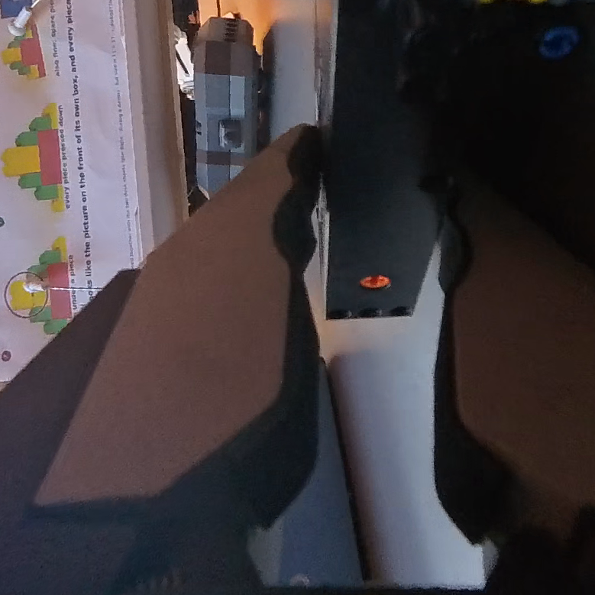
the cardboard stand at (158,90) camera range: 15.1 inches.
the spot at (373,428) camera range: 9.4 inches.
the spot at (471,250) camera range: 3.8 inches.
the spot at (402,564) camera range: 9.1 inches.
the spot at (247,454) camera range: 2.9 inches.
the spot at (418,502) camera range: 8.1 inches.
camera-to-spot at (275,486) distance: 3.0 inches.
